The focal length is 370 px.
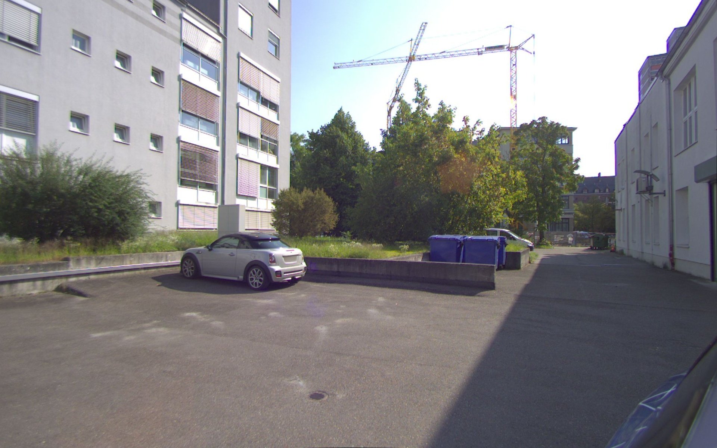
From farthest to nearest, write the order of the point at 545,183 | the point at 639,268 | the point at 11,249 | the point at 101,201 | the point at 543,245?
the point at 545,183
the point at 543,245
the point at 639,268
the point at 101,201
the point at 11,249

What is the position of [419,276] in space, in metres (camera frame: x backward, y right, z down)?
(-9.80, 1.74, 1.44)

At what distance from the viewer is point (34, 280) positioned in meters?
8.33

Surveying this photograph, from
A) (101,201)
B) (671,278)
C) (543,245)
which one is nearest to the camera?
(101,201)

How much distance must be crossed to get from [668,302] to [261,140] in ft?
88.1

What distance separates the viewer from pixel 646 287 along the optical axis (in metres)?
10.3

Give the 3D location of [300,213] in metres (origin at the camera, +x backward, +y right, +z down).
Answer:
(-21.14, -3.06, -0.32)

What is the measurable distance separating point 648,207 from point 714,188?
9.37 m

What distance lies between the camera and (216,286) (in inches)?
366

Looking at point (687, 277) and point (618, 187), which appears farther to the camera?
point (618, 187)

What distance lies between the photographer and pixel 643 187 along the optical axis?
19.2 metres

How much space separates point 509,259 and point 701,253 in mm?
6475

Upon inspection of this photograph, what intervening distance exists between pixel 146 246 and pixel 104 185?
215 centimetres

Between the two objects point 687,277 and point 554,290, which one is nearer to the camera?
point 554,290

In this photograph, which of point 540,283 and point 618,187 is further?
point 618,187

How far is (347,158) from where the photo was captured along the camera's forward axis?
1360 inches

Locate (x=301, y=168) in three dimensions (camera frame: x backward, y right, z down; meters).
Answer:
(-38.42, -5.46, -5.06)

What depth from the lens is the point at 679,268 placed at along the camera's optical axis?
15.8 m

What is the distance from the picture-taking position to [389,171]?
63.8 ft

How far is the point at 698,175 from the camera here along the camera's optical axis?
1367 cm

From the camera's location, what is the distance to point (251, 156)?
2376 cm

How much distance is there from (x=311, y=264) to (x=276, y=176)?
53.6ft

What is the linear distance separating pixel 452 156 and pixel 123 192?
13.3 meters
